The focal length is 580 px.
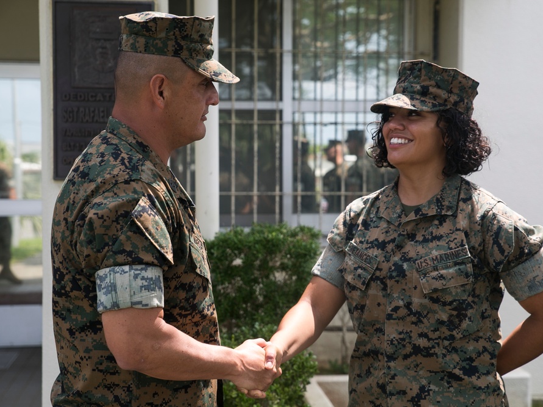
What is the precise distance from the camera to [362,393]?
2094 mm

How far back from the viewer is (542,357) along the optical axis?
4322 millimetres

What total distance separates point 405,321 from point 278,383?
1558 millimetres

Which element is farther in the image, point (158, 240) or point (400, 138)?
point (400, 138)

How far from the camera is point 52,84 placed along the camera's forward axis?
334 centimetres

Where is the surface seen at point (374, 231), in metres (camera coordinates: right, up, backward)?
(0.38, -0.10, -2.13)

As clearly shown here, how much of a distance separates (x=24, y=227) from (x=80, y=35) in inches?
133

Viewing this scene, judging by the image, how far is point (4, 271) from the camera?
601 cm

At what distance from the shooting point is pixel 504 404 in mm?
2047

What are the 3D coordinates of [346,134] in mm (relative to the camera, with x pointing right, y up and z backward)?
(615, 569, -4812)

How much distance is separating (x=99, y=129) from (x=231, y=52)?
164 cm

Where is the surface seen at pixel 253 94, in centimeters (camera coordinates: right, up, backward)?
(-14, 88, -472)

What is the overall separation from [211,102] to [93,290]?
25.8 inches

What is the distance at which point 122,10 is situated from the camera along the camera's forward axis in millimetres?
3338

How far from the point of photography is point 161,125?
5.61ft

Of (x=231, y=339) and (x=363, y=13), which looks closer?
(x=231, y=339)

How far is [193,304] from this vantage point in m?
1.71

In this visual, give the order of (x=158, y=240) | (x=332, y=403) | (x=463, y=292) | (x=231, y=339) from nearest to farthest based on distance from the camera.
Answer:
(x=158, y=240) → (x=463, y=292) → (x=231, y=339) → (x=332, y=403)

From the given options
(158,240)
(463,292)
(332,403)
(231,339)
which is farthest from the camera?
(332,403)

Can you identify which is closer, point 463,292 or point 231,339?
point 463,292

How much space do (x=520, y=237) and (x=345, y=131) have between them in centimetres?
300

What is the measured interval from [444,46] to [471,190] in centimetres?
287

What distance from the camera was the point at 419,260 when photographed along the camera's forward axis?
6.50ft
